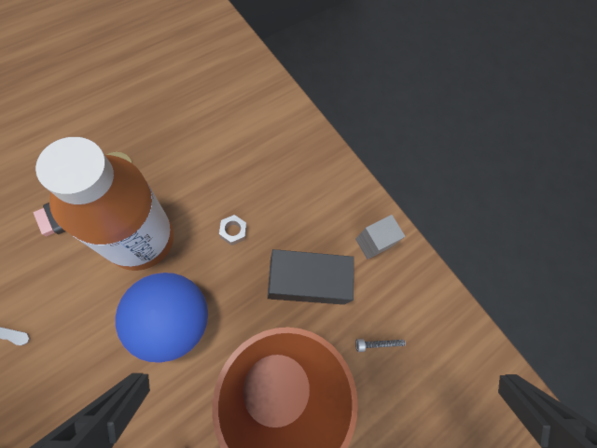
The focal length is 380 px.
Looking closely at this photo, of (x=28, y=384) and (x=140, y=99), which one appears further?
(x=140, y=99)

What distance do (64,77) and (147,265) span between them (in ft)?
0.620

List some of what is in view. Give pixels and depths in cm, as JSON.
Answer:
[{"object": "ball", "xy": [161, 317], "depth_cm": 22.0}, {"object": "bolt", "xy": [377, 343], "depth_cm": 27.9}, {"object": "nut", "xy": [229, 222], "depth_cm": 29.5}, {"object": "block", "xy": [311, 277], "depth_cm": 26.7}, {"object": "bottle", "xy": [104, 203], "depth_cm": 19.3}, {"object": "cup", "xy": [284, 394], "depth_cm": 26.3}]

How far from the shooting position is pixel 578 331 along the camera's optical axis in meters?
1.296

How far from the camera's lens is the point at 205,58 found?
35.1cm

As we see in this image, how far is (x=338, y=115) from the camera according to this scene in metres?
1.463

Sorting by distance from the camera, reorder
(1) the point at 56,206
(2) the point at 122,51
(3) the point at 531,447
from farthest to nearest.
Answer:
(2) the point at 122,51 > (3) the point at 531,447 > (1) the point at 56,206

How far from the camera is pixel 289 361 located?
27.0cm

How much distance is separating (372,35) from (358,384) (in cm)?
165.6

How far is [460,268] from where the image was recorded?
131.8 centimetres

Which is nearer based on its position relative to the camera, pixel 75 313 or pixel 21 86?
pixel 75 313

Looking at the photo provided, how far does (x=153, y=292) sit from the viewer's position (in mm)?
226

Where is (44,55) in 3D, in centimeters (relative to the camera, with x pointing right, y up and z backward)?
(-22.3, 14.8, -33.1)

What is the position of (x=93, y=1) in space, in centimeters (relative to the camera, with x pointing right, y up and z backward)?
(-19.3, 21.0, -35.6)

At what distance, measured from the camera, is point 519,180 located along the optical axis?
1469 millimetres

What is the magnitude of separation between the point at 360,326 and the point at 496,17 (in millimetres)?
1993

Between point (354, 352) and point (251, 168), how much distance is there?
0.169m

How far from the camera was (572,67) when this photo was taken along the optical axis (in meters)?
1.705
